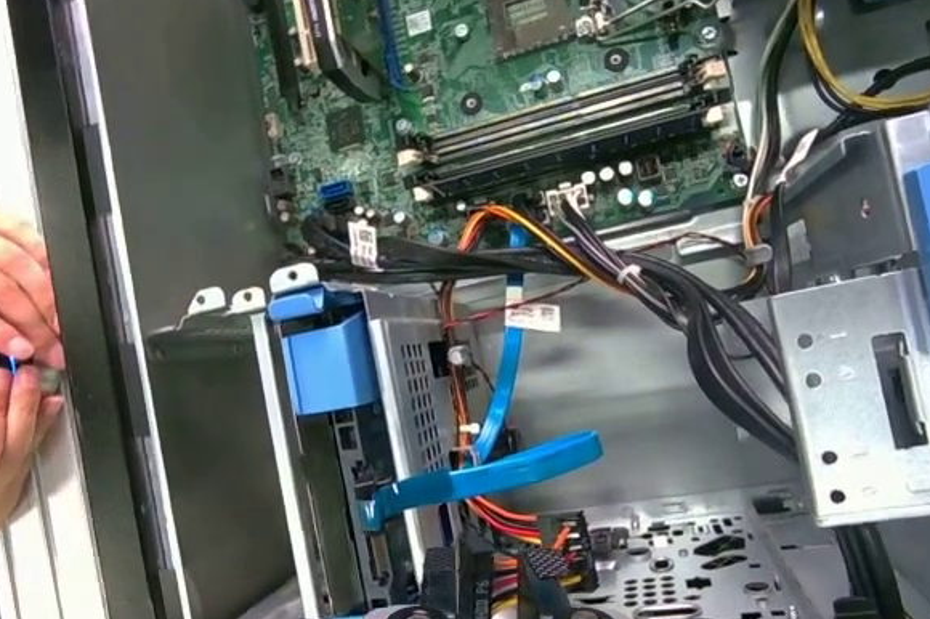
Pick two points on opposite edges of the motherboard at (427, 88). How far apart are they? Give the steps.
True span ≈ 24.9 cm
Opposite edges: (263, 96), (726, 76)
Span in the image = √((726 - 263)² + (96 - 76)²) = 463 px
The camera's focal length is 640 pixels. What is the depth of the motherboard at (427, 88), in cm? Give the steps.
Distance = focal length × true span / span in the image = 640 × 24.9 / 463 = 34.4 cm
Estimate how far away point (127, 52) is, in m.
0.243
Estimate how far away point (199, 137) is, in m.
0.297
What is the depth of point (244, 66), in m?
0.361
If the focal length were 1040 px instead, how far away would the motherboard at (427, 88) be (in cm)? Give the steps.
Distance = focal length × true span / span in the image = 1040 × 24.9 / 463 = 55.9 cm
